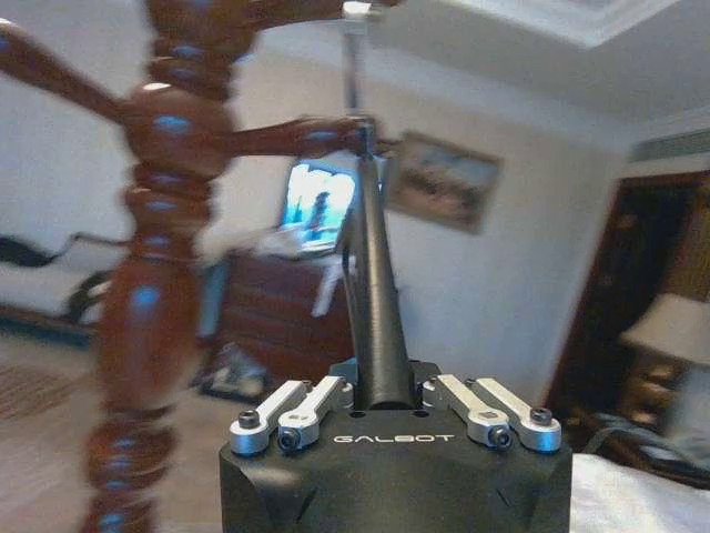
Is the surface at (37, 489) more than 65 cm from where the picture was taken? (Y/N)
Y

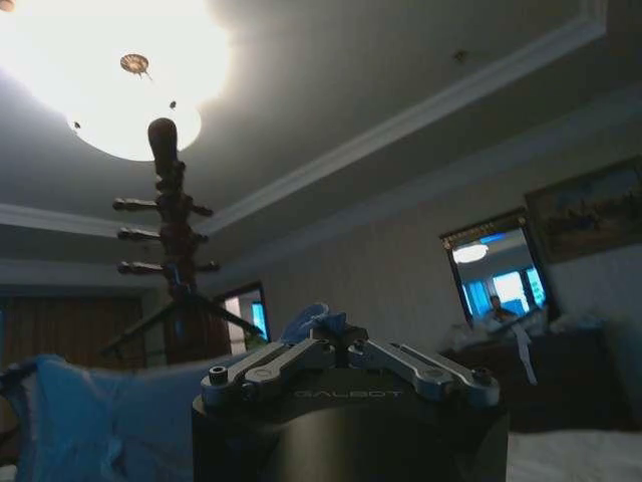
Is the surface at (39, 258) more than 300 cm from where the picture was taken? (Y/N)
Y

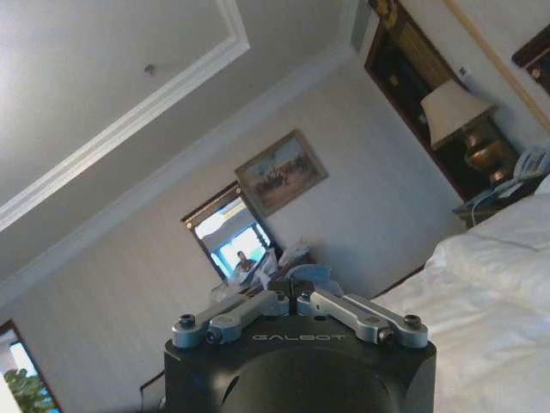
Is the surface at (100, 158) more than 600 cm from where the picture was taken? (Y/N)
N

